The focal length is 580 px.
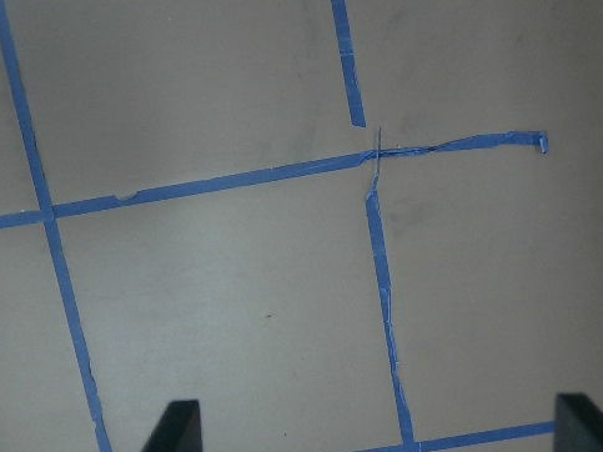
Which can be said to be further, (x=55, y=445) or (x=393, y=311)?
(x=55, y=445)

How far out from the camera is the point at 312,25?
414 millimetres

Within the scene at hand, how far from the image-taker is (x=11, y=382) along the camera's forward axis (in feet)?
1.586

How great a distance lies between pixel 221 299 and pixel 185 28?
0.675 feet

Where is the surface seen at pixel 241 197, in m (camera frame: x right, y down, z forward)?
(-0.045, -0.021, 0.443)

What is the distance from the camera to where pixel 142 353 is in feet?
1.551

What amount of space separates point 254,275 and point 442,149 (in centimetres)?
17.3

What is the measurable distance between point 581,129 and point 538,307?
0.141 metres

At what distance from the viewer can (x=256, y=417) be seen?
47.9 cm

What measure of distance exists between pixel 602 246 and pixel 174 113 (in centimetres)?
34.0

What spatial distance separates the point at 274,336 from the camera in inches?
18.26

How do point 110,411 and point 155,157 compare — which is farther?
point 110,411

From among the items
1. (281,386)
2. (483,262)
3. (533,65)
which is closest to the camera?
(533,65)

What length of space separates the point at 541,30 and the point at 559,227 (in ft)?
0.484

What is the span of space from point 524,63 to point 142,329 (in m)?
0.355

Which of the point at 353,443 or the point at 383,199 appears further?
the point at 353,443

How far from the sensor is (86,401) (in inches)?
19.03

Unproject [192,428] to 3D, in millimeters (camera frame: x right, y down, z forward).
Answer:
(-26, 48, 140)

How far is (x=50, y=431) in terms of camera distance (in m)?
0.490

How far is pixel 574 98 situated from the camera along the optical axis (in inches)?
16.28

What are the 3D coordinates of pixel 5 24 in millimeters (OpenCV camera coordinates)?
(-215, -147, 426)

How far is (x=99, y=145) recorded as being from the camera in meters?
0.440

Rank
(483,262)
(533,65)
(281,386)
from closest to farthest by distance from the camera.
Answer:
(533,65), (483,262), (281,386)
